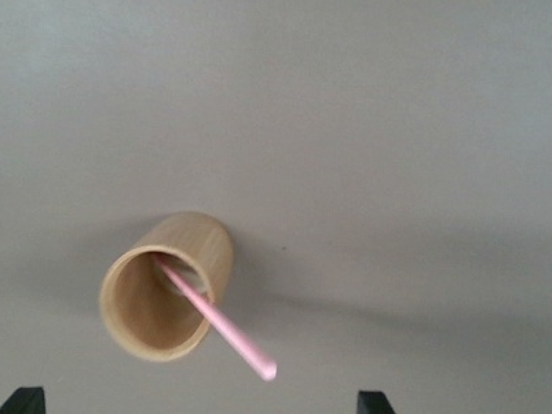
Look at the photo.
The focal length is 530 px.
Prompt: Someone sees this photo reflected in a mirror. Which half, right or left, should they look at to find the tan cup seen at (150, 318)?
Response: Right

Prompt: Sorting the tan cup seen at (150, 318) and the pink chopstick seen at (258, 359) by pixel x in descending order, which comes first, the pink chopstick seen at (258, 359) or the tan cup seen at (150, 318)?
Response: The pink chopstick

